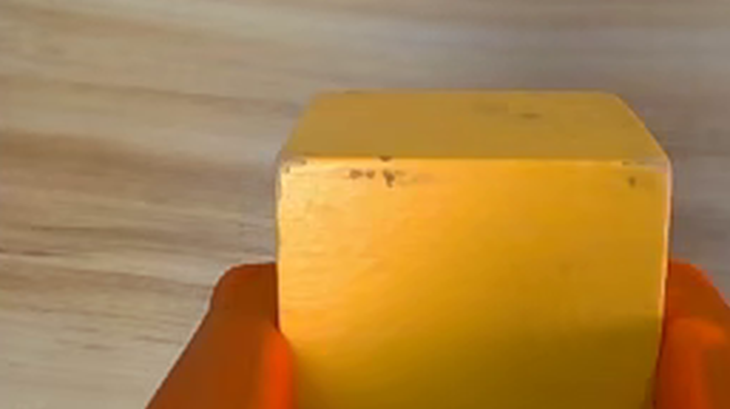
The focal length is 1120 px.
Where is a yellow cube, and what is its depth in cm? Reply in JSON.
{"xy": [470, 234], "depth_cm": 12.2}
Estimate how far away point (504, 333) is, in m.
0.125
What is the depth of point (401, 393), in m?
0.127
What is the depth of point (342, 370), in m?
0.127
